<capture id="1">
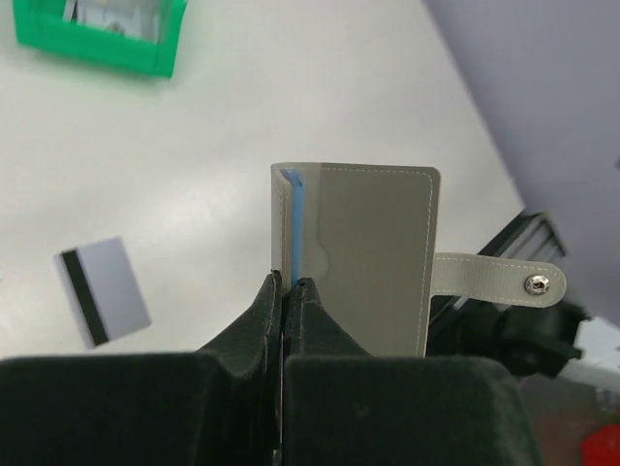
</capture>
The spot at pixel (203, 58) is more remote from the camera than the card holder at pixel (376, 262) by 9.1 in.
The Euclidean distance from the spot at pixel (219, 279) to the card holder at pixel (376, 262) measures 9.3 in.
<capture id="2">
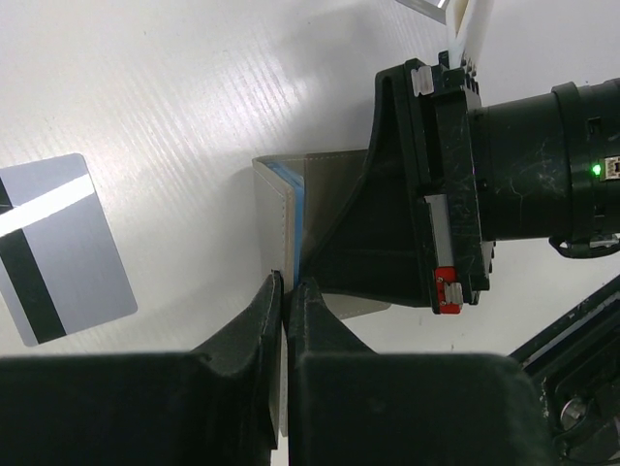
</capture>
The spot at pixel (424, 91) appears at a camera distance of 5.2 in.
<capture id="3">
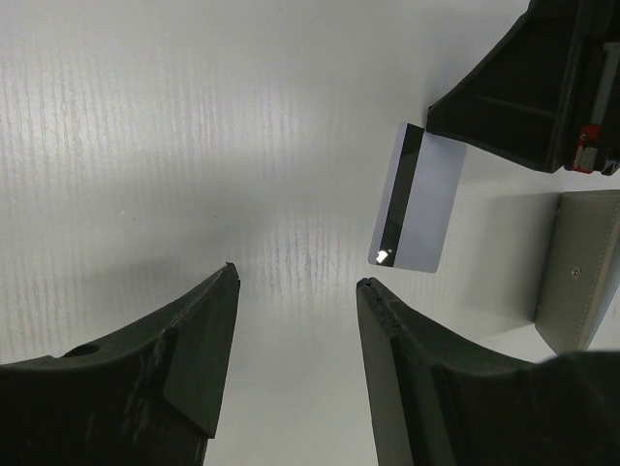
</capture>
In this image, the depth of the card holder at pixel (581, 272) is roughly 9.3 in.
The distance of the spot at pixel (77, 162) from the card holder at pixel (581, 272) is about 11.3 in.
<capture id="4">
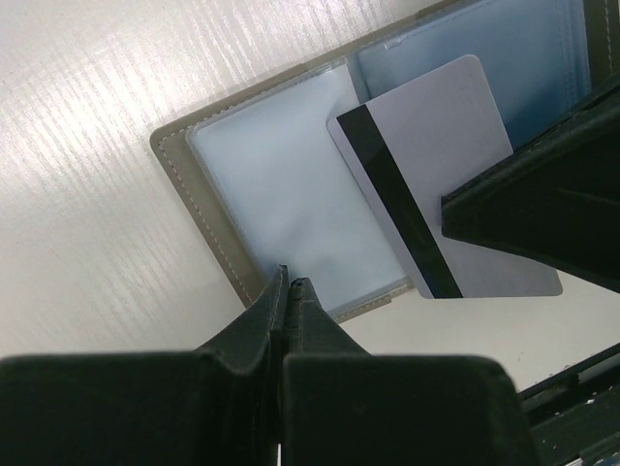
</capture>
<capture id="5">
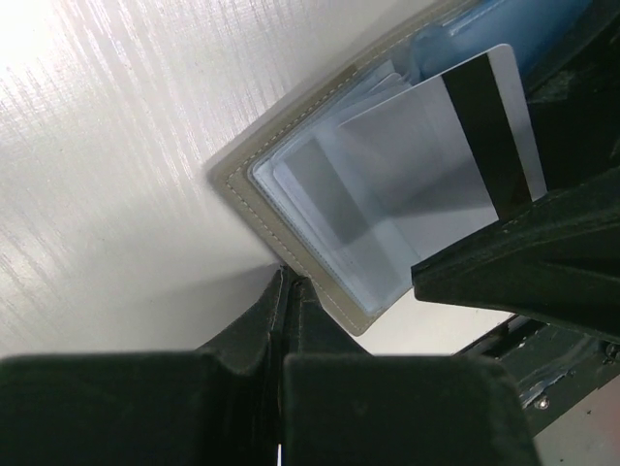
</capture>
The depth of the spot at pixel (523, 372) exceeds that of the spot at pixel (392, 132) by 5.5 in.
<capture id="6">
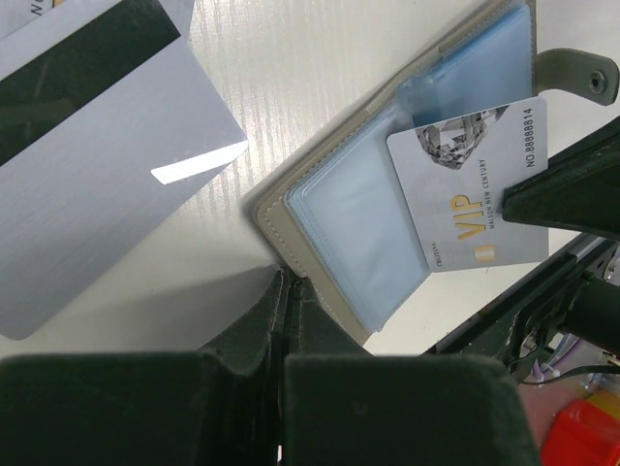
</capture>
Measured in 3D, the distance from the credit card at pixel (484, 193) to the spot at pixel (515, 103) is 1.5 in.
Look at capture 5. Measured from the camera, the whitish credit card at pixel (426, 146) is 5.2 in away.
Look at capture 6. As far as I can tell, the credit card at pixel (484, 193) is 6.1 in from the camera.
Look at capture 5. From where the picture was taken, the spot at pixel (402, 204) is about 5.8 in away.
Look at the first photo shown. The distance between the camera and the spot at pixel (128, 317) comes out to 13.1 in.
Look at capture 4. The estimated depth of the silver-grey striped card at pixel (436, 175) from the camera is 5.1 in.
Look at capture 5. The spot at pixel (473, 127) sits 4.8 in from the camera.
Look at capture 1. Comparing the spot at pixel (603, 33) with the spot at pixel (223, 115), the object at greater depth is the spot at pixel (603, 33).
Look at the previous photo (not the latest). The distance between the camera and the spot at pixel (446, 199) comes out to 5.7 in.
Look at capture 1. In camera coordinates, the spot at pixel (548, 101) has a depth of 23.1 in.
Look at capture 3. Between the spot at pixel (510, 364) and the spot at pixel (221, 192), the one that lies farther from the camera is the spot at pixel (221, 192).
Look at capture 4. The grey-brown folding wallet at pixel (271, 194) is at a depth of 5.7 in.
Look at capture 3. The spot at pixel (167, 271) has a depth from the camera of 7.2 in.
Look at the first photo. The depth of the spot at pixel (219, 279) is 14.9 in.
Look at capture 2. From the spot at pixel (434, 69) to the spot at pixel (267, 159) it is 4.1 in.
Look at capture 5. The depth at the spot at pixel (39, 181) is 4.1 in.
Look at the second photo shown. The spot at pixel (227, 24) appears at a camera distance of 7.7 in.
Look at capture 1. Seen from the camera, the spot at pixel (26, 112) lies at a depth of 12.7 in.
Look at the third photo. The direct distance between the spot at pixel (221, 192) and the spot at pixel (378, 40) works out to 4.7 in.
